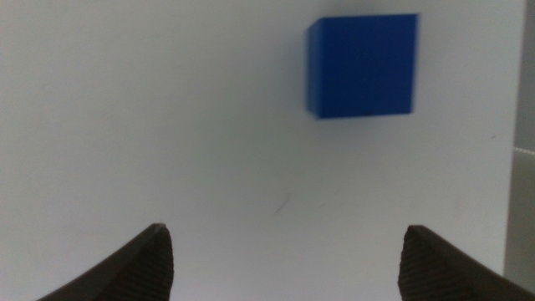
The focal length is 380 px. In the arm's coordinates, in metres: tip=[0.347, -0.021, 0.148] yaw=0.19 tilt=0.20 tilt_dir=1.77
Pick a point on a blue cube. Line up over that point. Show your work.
Blue cube: pixel (364, 66)
Where the gripper would land: (278, 163)
Gap right in the image ≈ 0.044 m
Gap up in the image ≈ 0.063 m
Image right, in the arm's axes = (cos(yaw), sin(yaw)) = (cos(0.19), sin(0.19)) = (0.982, 0.189)
Image up, in the arm's axes = (-sin(yaw), cos(yaw)) = (-0.189, 0.982)
Move = gap right × image right + gap up × image up = 0.044 × (0.982, 0.189) + 0.063 × (-0.189, 0.982) = (0.031, 0.070) m
New position = tip + move = (0.347, -0.021) + (0.031, 0.070) = (0.378, 0.049) m
Distance to move = √(0.031² + 0.070²) = 0.077 m
Lined up before the move (within 0.02 m)? 0.077 ≥ 0.02, so no
